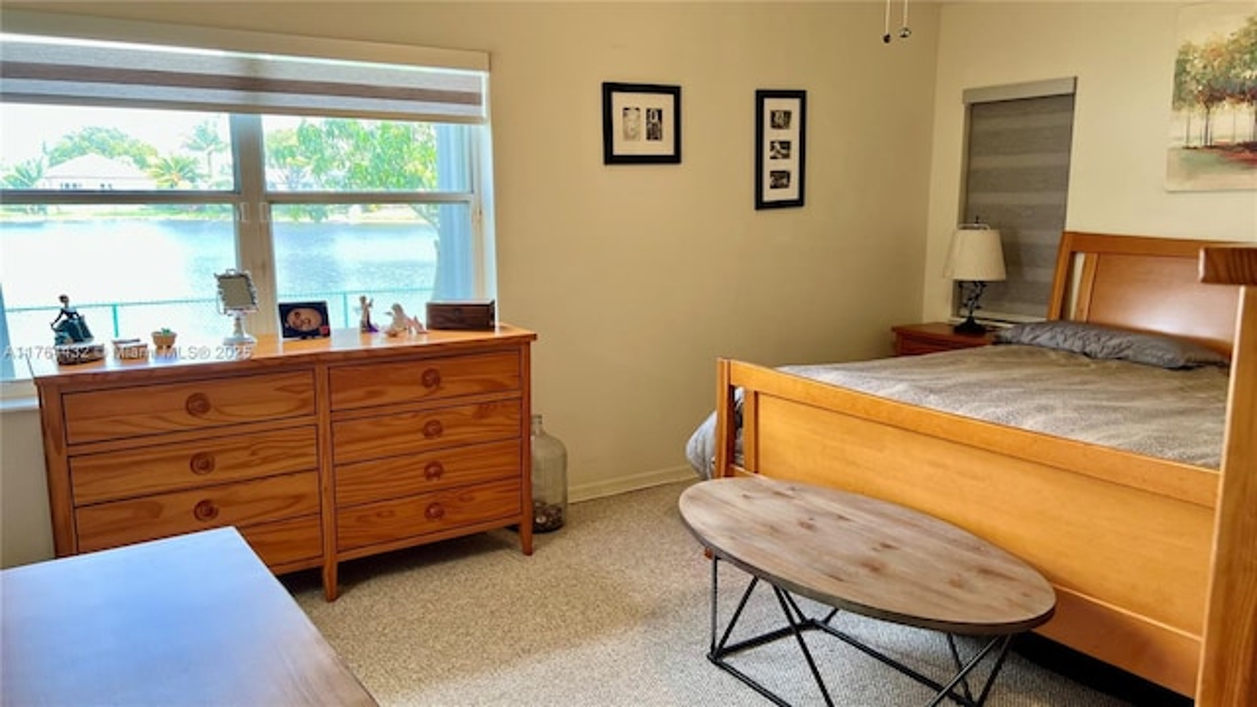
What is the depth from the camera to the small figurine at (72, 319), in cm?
255.3
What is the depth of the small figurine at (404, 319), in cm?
309.1
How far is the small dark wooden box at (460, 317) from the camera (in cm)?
314.8
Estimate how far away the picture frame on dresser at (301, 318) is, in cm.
295.5
